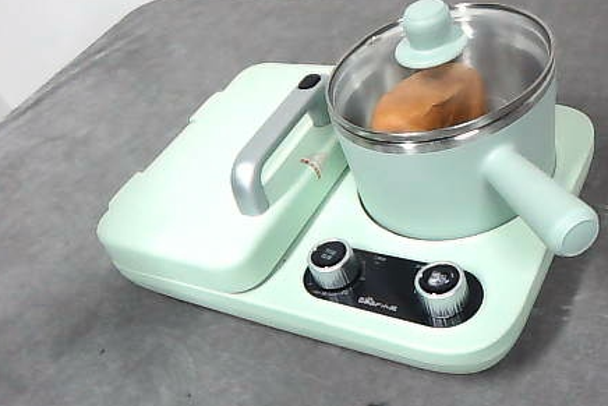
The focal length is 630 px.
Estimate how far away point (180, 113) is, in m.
0.793
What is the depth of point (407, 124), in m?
0.430
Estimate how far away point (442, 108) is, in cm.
43.2
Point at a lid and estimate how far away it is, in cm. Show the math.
Location: (497, 38)
Edges: (335, 71), (552, 71)
Span in the image = 552 - 335 = 217 px
Real span ≈ 15.3 cm
Depth = focal length × real span / span in the image = 630 × 15.3 / 217 = 44.4 cm
